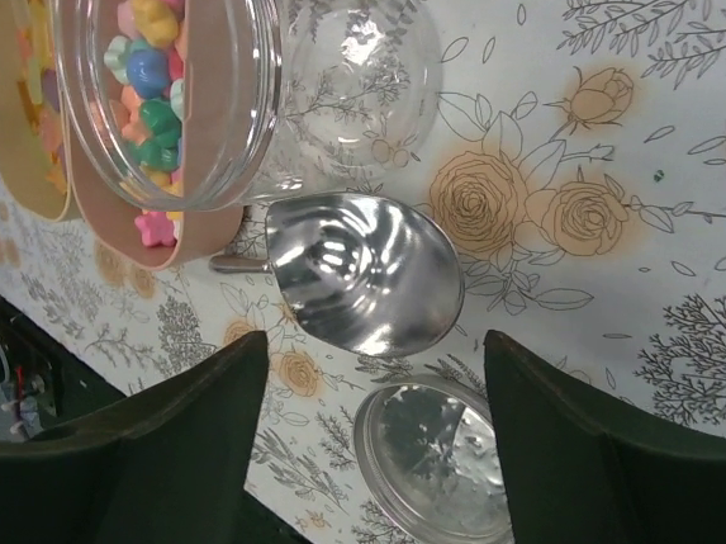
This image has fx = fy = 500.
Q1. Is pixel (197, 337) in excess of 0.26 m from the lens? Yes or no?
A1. Yes.

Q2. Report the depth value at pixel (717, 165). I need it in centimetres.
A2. 14.5 cm.

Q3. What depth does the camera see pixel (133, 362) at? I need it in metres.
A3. 0.385 m.

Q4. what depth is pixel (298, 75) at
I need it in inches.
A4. 9.0 in.

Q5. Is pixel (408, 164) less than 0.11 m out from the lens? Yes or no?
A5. No.

